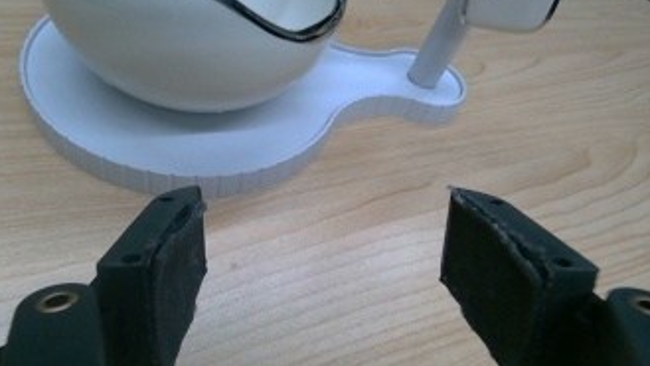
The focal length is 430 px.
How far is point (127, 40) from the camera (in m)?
0.154
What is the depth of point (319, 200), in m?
0.213
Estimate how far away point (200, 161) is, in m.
0.195
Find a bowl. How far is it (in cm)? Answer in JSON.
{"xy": [198, 30], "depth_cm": 15.0}
